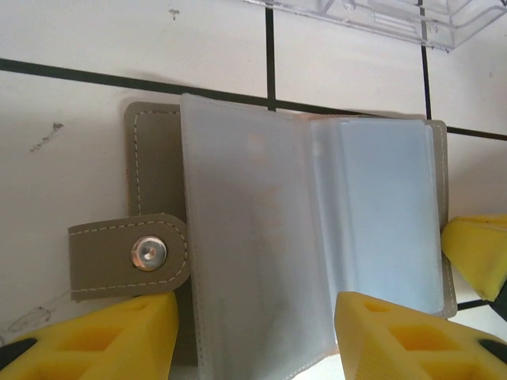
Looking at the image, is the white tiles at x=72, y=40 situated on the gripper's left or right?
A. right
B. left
B. left
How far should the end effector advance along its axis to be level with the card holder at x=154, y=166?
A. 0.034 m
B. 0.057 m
A. 0.034 m
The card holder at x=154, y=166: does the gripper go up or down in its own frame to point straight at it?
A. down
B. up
B. up
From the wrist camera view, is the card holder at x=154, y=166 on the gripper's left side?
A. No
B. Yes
B. Yes
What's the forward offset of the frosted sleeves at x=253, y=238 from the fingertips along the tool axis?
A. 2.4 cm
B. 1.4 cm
A. 2.4 cm
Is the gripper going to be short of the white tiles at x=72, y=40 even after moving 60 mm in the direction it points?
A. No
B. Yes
A. No
